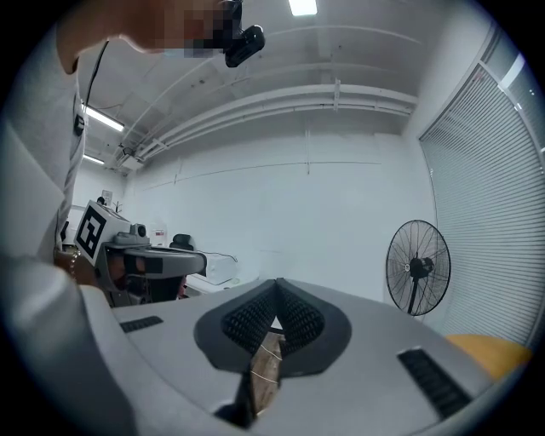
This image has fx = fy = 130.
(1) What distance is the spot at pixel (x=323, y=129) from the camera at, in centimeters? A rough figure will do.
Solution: 151 cm
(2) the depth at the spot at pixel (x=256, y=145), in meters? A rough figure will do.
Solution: 1.75 m
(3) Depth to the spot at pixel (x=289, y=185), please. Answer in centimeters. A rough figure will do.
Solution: 154 cm
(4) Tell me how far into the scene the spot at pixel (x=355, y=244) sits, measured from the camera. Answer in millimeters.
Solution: 1252 mm
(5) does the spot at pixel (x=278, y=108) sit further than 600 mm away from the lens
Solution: yep
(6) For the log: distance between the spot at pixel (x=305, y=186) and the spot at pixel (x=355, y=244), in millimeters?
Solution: 873 mm
